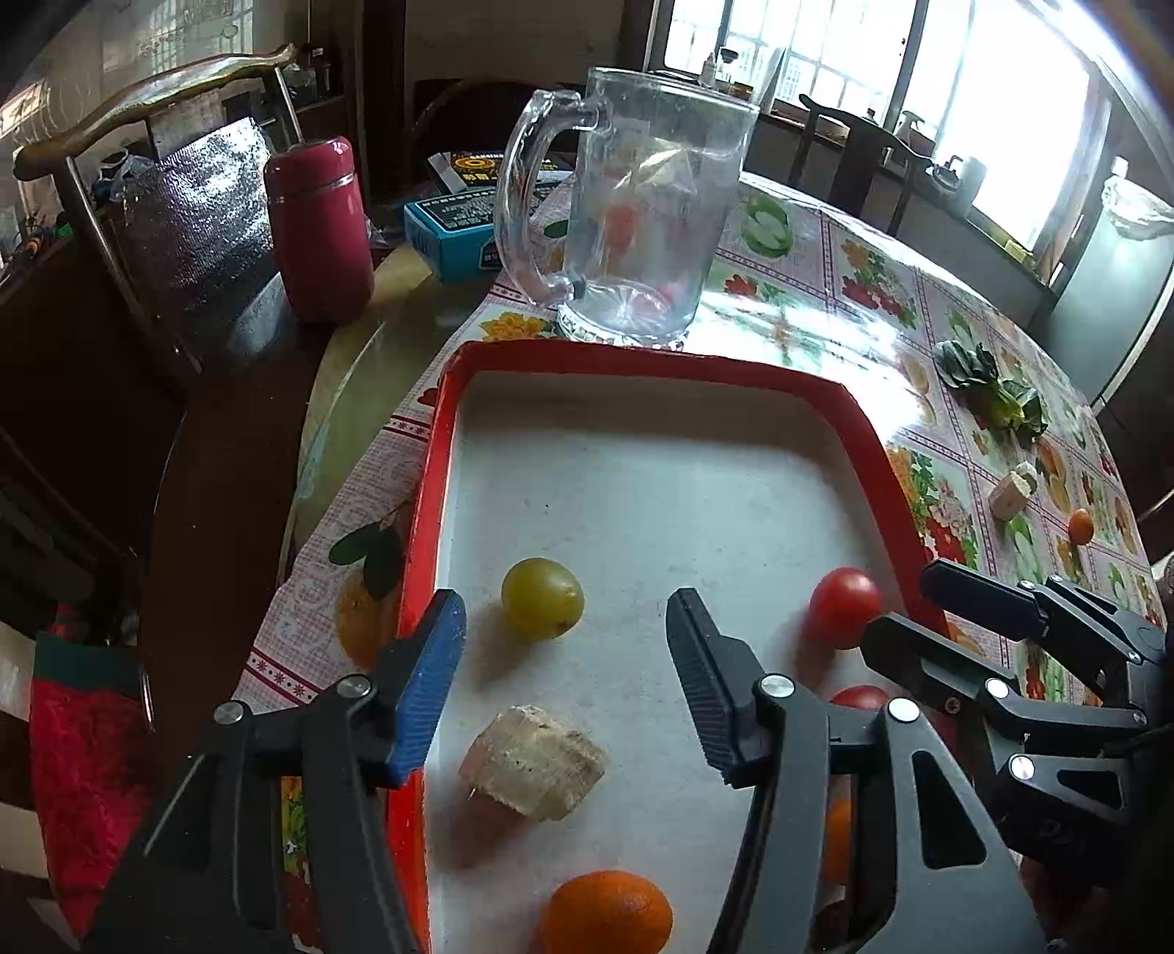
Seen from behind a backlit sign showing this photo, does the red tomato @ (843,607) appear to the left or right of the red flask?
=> left
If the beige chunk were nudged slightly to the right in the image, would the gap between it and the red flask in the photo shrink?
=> no
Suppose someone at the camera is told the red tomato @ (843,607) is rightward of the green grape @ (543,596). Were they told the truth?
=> yes
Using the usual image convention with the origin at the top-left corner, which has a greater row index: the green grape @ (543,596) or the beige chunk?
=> the beige chunk
